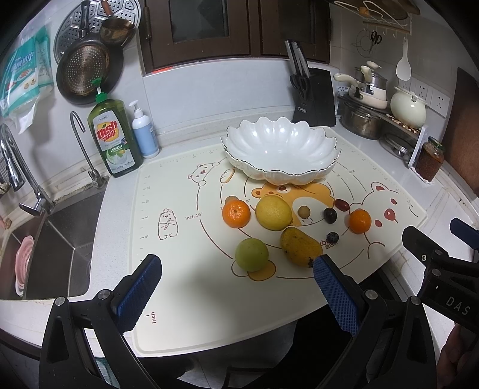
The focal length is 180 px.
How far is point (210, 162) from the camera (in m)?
0.468
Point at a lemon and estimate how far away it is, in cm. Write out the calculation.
Position in the image: (273, 212)
Endpoints: (259, 199), (286, 227)
Size in the image = √((286 − 259)² + (227 − 199)²) = 39 px
Physical size ≈ 6.2 cm
Distance from the camera = focal length × physical size / size in the image = 180 × 6.2 / 39 = 28.6 cm
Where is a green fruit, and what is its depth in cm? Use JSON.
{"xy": [251, 254], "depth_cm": 24.2}
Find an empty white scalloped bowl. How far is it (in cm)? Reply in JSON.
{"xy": [280, 150], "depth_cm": 48.7}
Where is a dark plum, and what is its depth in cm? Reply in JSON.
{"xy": [330, 215], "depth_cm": 30.0}
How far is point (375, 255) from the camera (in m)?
0.250
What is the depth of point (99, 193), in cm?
44.2
